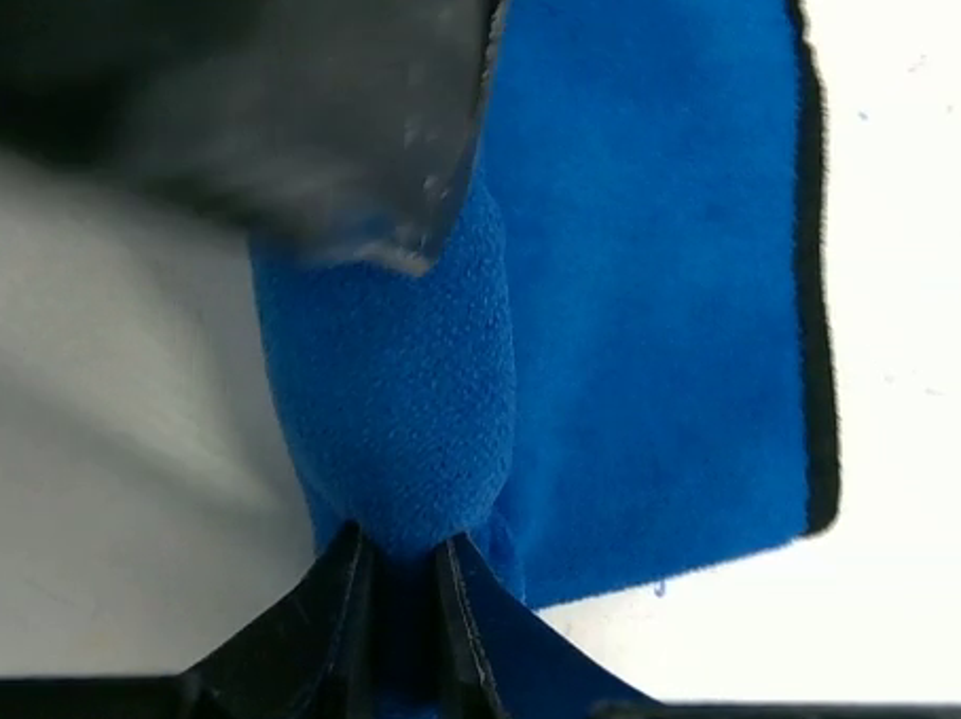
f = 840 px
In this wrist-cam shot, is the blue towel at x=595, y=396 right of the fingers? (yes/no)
yes

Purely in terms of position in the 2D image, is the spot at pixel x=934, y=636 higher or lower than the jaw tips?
In the 2D image, the spot at pixel x=934, y=636 appears lower than the jaw tips.

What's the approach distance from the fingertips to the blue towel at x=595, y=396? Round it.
Still 4 cm.

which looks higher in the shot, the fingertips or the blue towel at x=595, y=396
In the shot, the blue towel at x=595, y=396 appears higher than the fingertips.

